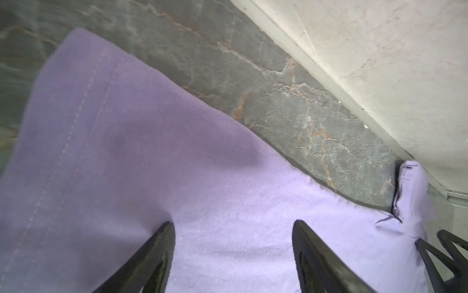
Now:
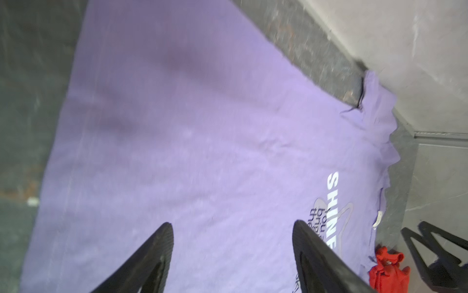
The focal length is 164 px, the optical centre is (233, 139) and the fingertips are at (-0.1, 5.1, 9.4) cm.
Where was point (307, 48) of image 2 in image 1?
[342, 147]
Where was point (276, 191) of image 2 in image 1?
out of view
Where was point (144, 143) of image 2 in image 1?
out of view
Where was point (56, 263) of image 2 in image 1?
out of view
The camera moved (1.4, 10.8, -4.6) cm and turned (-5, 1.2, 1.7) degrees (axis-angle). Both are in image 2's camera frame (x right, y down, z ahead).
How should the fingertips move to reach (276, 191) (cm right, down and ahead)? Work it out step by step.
Same point in image 1: out of view, so can't triangulate
Depth ≈ 22.3 cm
Right of the camera ≈ 5.8 cm
Down from the camera ≈ 6.6 cm
Offset = (right, down, depth) - fingertips = (5.8, 6.6, 22.3) - (-0.1, 5.1, 9.4) = (5.9, 1.5, 12.9) cm
Between the fingers? no
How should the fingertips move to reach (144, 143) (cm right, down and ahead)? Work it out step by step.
Same point in image 1: out of view, so can't triangulate
Depth ≈ 13.9 cm
Right of the camera = (x - centre x) × depth / focal length = (144 - 233) × 13.9 / 164 = -7.5 cm
Down from the camera = (y - centre y) × depth / focal length = (143 - 139) × 13.9 / 164 = 0.3 cm
Offset = (right, down, depth) - fingertips = (-7.5, 0.3, 13.9) - (-0.1, 5.1, 9.4) = (-7.4, -4.8, 4.5) cm
Between the fingers? no
